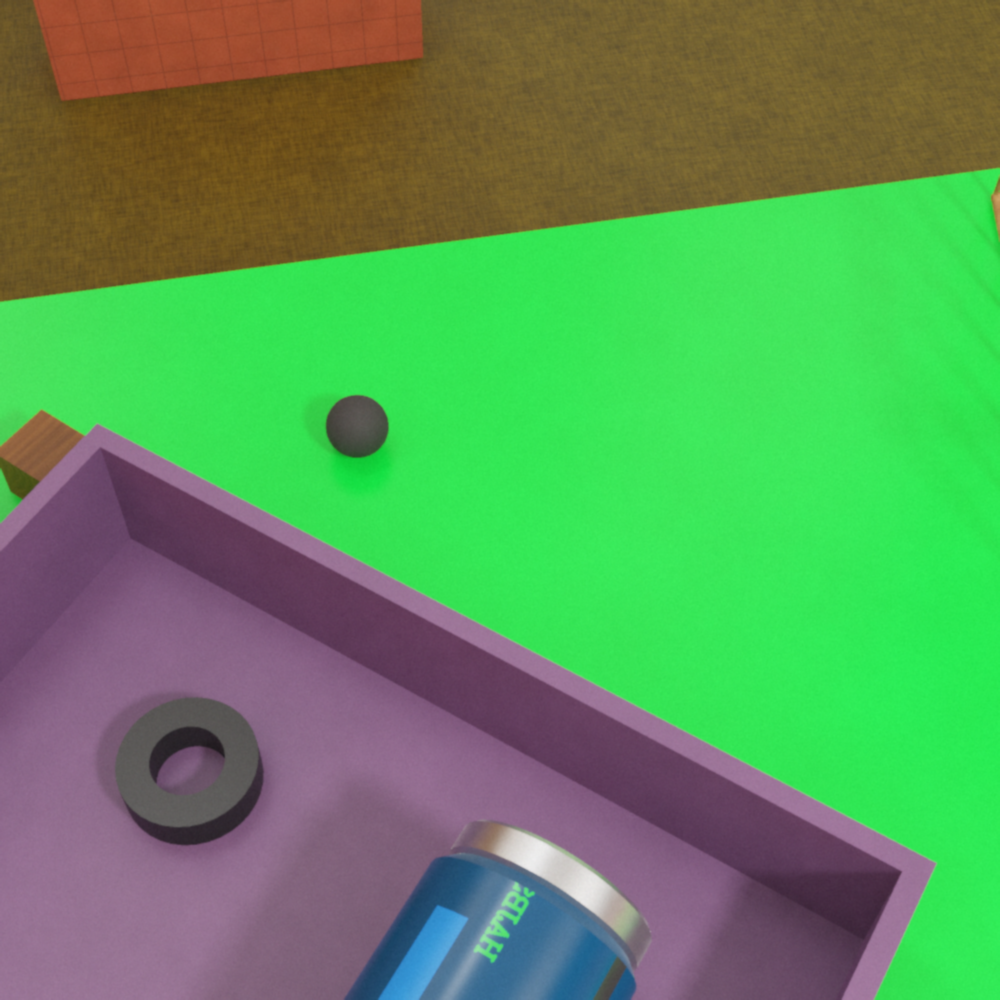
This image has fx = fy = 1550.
From where this photo was taken, how far away is the ball at (357, 426) in m?
Answer:
0.754
does the surface at (111, 413) sit closer to the lens than the jar at (508, 927) does
Answer:
no
how far is it the jar at (508, 927) to the ball at (357, 426)
(Unit: m)
Answer:
0.300
the surface at (108, 886) further from lens than the surface at (869, 204)
Answer:
no
Does the surface at (656, 30) or the surface at (175, 586) sit farther from the camera?
Answer:
surface at (656, 30)
I want to know how far the surface at (463, 538) is from the camera. (Unit: m)
Answer:
0.750
